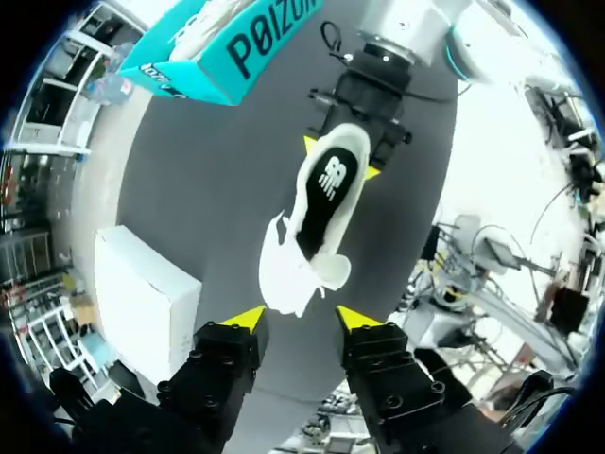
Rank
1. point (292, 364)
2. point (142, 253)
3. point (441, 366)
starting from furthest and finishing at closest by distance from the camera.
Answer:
point (441, 366) > point (292, 364) > point (142, 253)

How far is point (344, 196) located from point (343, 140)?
0.261 feet

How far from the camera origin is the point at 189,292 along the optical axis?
0.317m

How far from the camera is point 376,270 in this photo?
1.090 feet

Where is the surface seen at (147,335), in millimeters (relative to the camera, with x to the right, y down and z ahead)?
(-327, 215, 281)

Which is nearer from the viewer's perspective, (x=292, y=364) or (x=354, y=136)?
(x=354, y=136)

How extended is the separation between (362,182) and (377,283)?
0.632 ft

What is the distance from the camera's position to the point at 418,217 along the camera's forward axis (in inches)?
12.39

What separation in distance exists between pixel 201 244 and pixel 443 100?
586 mm

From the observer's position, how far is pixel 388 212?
318mm

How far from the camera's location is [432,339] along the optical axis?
79.5cm

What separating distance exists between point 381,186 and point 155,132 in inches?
19.70

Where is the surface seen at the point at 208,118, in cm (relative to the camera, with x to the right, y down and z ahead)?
(-18.8, -22.6, 31.5)

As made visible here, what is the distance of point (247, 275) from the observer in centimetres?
34.9

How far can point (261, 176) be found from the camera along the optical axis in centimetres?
32.4

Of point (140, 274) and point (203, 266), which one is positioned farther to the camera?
point (203, 266)

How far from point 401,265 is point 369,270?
2.47 inches

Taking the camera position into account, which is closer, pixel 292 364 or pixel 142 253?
pixel 142 253

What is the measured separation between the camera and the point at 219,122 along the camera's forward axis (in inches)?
12.41

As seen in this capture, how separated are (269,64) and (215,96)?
13.2 centimetres

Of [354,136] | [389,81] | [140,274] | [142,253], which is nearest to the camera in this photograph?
[389,81]

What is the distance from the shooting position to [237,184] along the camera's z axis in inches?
12.95

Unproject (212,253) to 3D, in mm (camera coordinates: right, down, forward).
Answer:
(-173, 38, 349)
